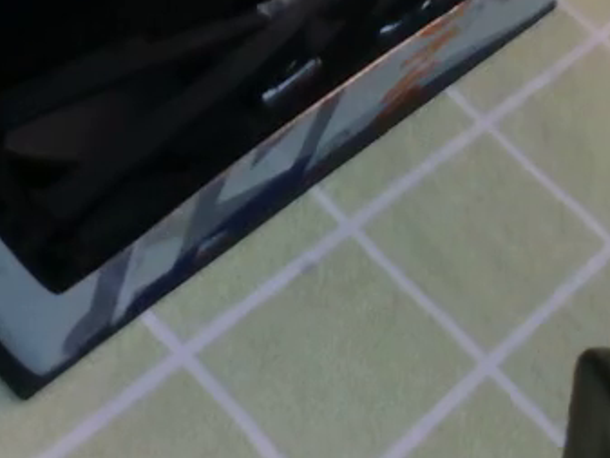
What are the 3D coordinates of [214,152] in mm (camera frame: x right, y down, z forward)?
(-16, -13, 192)

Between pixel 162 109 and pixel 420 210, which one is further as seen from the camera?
pixel 420 210

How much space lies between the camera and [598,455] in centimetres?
9.3

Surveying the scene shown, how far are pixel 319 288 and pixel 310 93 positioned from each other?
0.039 meters

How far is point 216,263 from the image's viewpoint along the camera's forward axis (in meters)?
0.213

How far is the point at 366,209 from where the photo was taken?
0.229 metres

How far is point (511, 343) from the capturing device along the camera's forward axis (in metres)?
0.222

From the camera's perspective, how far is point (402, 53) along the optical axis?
0.217m

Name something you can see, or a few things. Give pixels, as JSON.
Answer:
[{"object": "glasses", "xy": [276, 42]}]

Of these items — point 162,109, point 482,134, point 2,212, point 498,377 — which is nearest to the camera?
point 2,212

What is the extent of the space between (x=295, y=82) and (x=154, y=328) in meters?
0.053

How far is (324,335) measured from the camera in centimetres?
21.0

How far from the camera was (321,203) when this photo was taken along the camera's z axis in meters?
0.226

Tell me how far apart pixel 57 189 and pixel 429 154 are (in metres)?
0.092

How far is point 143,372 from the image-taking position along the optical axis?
19.6 centimetres

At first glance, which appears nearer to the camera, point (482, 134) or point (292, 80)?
point (292, 80)

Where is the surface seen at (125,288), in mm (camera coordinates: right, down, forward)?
(-31, 10, 187)

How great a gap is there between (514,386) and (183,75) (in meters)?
0.088
